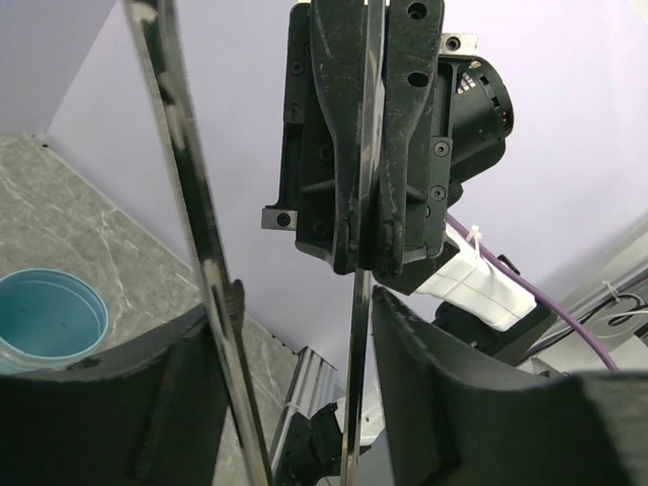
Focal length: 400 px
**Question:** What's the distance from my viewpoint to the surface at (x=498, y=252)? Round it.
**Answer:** 31 inches.

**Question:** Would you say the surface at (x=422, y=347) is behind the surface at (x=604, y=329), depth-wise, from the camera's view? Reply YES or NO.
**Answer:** NO

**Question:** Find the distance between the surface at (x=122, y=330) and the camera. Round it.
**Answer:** It's roughly 24 inches from the lens.

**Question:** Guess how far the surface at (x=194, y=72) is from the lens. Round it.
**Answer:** I'd estimate 28 inches.

